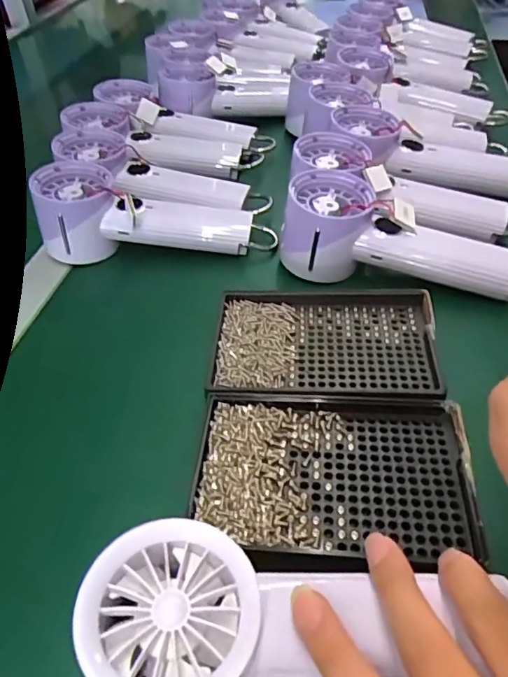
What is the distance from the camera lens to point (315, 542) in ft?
0.785

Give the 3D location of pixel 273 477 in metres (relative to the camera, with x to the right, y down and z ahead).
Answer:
(0.010, 0.071, 0.263)

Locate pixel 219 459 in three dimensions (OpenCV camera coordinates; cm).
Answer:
(-1.8, 6.4, 27.0)

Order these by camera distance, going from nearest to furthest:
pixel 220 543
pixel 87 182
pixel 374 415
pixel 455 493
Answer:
pixel 220 543
pixel 455 493
pixel 374 415
pixel 87 182

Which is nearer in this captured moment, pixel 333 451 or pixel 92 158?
pixel 333 451

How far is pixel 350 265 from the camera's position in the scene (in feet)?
1.268

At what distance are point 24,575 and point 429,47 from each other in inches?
30.52

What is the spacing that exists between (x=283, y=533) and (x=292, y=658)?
0.061 m

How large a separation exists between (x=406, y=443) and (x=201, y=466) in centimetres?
11.0

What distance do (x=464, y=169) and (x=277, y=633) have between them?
16.19 inches

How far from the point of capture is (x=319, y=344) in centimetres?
33.2

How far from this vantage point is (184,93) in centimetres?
55.1

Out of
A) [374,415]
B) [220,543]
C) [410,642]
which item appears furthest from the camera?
[374,415]

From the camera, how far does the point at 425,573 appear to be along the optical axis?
0.713 feet

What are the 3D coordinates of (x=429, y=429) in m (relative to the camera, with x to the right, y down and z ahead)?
(0.096, 0.050, 0.281)

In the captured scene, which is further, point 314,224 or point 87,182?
point 87,182

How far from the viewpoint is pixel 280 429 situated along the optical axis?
284 mm

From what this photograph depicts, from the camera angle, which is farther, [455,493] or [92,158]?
[92,158]

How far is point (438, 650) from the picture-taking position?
168 millimetres

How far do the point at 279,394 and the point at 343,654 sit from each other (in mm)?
142

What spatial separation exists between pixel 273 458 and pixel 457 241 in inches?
8.65

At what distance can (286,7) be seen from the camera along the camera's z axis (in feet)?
2.635

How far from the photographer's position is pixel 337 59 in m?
0.574
